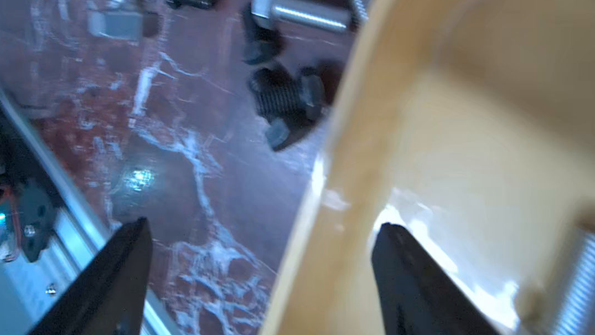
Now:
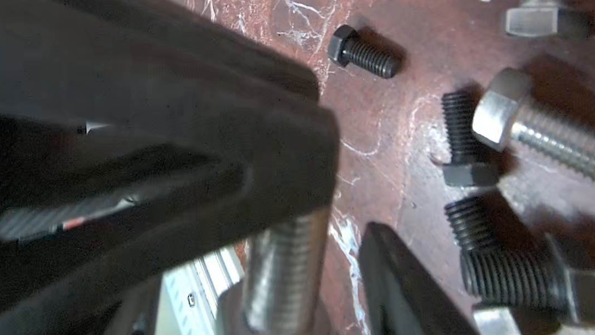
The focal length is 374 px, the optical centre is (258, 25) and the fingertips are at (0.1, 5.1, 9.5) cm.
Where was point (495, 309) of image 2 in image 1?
[275, 122]
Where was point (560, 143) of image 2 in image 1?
[297, 12]
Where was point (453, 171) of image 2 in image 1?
[249, 51]
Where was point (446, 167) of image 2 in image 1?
[246, 53]
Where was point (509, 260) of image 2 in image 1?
[279, 88]
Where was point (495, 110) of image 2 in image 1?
out of view
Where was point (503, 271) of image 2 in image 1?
[277, 95]
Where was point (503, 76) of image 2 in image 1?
out of view
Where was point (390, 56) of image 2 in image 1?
out of view
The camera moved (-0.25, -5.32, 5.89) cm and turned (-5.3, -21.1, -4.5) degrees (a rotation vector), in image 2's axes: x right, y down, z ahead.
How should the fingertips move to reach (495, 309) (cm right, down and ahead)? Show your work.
Match in image 1: (275, 122)
Lens distortion: small
Without the rotation = (275, 122) rotated by (5.3, 21.1, 4.5) degrees = (413, 99)
Parallax in y = 99 - 309 = -210 px
Pixels from centre = 99 - 25 = 74 px
Depth = (focal length * move down - pixels from centre * move ahead) / parallax = (374 * (-5.32) - 74 * 5.89) / (-210) = (-1989.68 - 435.86) / (-210) = -2425.54 / (-210) = 11.6 cm
Right of the camera ≈ 7.4 cm
Down from the camera ≈ 8.2 cm
From the fingertips = (right, down, depth) - fingertips = (7.4, 8.2, 11.6) - (0.1, 5.1, 9.5) = (7.3, 3.1, 2.1) cm
Between the fingers? no
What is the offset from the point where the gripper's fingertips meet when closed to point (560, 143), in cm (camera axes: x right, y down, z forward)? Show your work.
Match in image 1: (297, 12)
Lens distortion: small
Without the rotation = (297, 12) rotated by (5.3, 21.1, 4.5) degrees = (452, -17)
Parallax in y = -17 - 143 = -160 px
Pixels from centre = -17 - 25 = -42 px
Depth = (focal length * move down - pixels from centre * move ahead) / parallax = (374 * (-5.32) - (-42) * 5.89) / (-160) = (-1989.68 - (-247.38)) / (-160) = -1742.3 / (-160) = 10.9 cm
Right of the camera ≈ 8.8 cm
Down from the camera ≈ 3.2 cm
From the fingertips = (right, down, depth) - fingertips = (8.8, 3.2, 10.9) - (0.1, 5.1, 9.5) = (8.7, -1.9, 1.4) cm
Between the fingers? no
